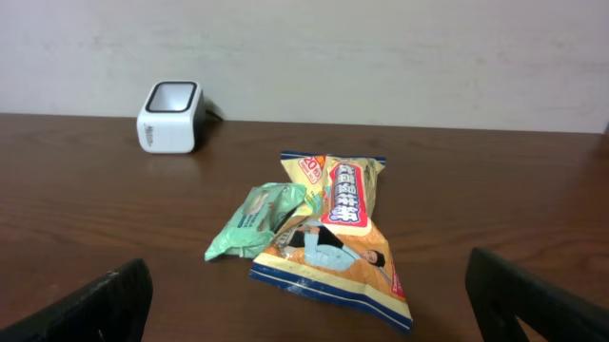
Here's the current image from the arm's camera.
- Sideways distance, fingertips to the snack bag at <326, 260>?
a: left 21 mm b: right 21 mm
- b: right 21 mm
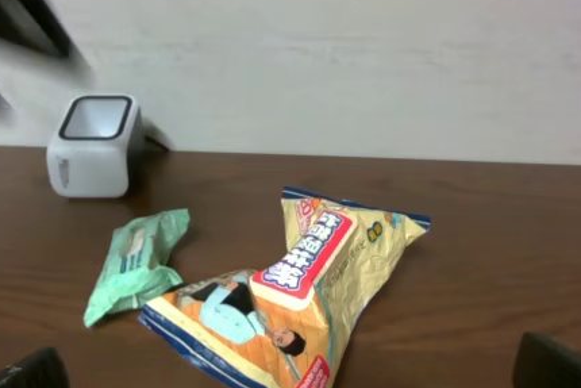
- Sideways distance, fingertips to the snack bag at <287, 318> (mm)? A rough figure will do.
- right 3 mm
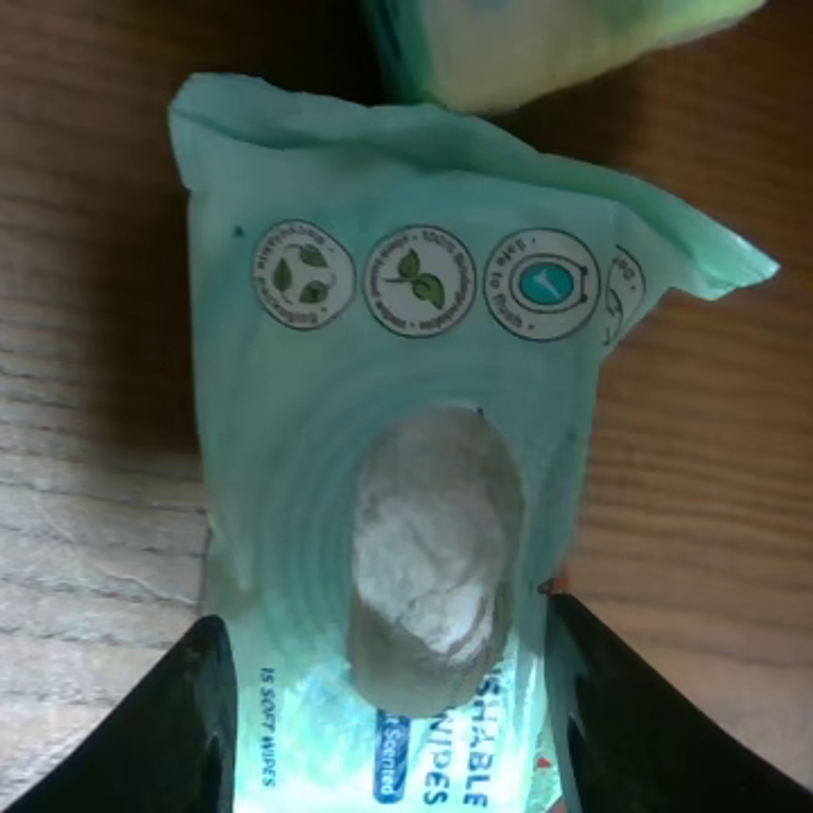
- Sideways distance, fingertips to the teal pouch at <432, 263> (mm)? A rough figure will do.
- right 8 mm
